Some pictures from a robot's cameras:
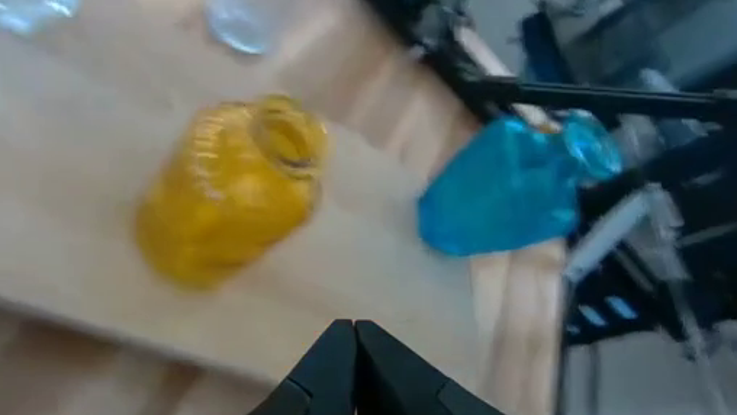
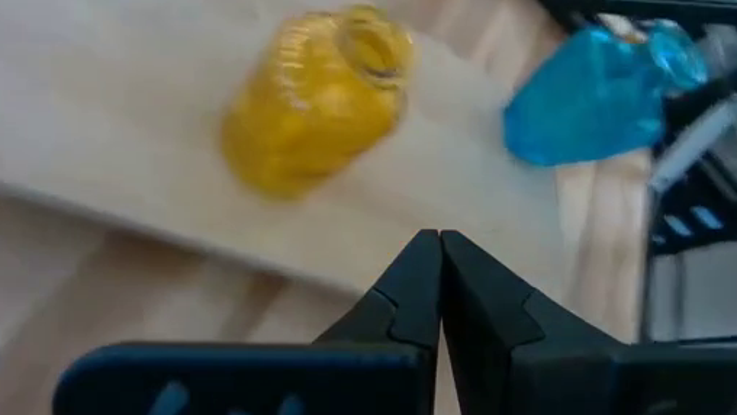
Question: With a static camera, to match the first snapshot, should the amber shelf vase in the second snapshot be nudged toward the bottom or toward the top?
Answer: toward the bottom

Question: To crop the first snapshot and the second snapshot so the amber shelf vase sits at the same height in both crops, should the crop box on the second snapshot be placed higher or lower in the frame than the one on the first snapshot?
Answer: higher

